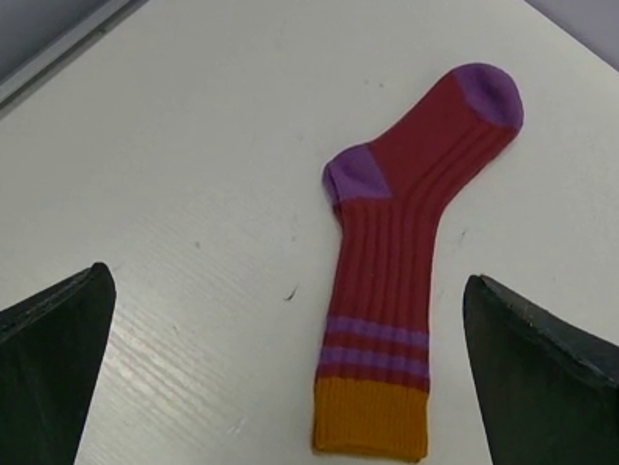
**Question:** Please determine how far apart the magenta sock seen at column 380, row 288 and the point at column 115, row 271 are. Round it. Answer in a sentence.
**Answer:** distance from the magenta sock seen at column 380, row 288 to the point at column 115, row 271 is roughly 17 centimeters

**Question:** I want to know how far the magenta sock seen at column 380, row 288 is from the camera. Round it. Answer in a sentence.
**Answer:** The camera is separated from the magenta sock seen at column 380, row 288 by 41 centimeters.

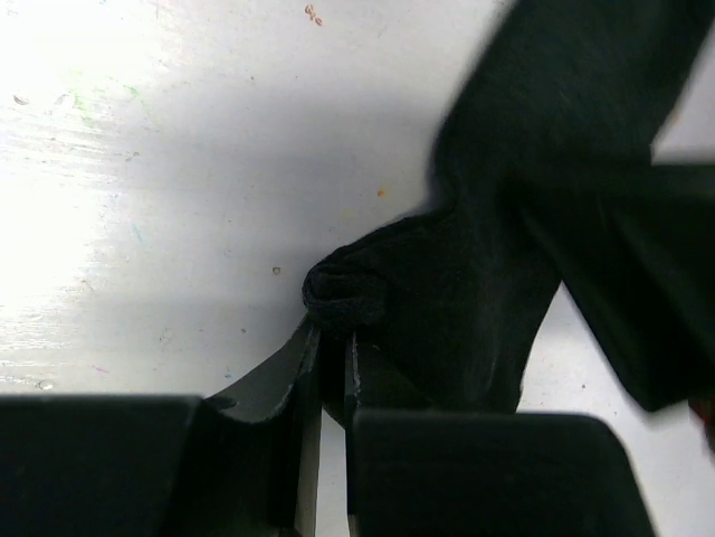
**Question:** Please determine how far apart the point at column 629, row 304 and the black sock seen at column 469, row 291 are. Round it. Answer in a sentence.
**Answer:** distance from the point at column 629, row 304 to the black sock seen at column 469, row 291 is roughly 6 centimeters

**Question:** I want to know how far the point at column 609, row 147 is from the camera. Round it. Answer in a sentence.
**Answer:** The camera is separated from the point at column 609, row 147 by 18 centimeters.

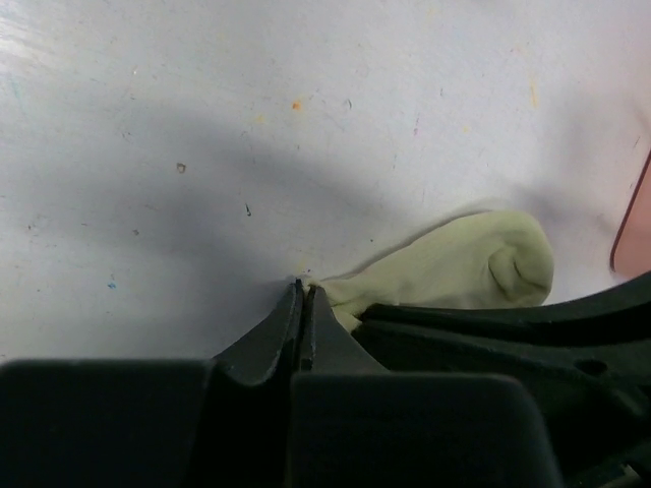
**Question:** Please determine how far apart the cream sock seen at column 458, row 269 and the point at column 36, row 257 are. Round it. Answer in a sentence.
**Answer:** distance from the cream sock seen at column 458, row 269 to the point at column 36, row 257 is roughly 18 centimeters

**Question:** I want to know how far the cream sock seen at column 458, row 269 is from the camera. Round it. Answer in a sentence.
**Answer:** The camera is separated from the cream sock seen at column 458, row 269 by 20 centimeters.

